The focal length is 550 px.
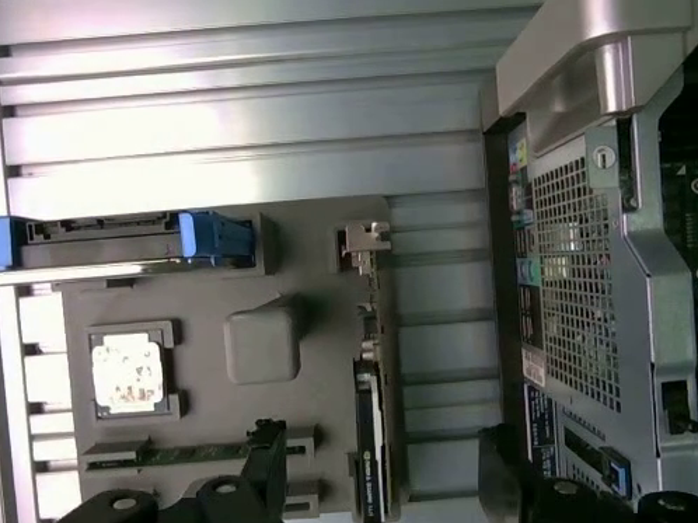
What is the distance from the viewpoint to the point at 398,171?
1.210 ft

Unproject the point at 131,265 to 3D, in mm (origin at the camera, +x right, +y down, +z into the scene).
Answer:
(-85, 2, 216)

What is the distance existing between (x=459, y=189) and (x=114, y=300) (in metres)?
0.240

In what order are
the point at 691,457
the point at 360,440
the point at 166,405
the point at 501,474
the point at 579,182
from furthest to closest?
the point at 166,405, the point at 360,440, the point at 579,182, the point at 691,457, the point at 501,474

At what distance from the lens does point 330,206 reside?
1.199 ft

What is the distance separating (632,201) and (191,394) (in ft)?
0.935

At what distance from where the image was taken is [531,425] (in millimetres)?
354

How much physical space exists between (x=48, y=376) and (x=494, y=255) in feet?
1.011

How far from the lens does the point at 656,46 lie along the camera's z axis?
203 mm

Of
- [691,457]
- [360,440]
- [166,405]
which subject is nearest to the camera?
[691,457]

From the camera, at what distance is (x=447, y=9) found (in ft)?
1.203

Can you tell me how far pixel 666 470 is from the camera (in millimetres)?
201

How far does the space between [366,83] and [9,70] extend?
24.1 centimetres

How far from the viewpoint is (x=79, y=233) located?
215 millimetres

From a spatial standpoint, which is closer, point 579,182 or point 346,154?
point 579,182

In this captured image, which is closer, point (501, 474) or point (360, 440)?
point (501, 474)

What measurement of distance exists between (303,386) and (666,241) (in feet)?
0.772

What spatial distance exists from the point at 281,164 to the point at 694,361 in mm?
262

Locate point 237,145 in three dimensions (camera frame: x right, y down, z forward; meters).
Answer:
(-0.074, -0.078, 0.370)

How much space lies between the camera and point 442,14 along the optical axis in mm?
367

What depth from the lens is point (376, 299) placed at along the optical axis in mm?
298

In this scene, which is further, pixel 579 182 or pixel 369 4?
pixel 369 4

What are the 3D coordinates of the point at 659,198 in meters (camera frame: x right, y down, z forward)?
(0.123, -0.025, 0.216)
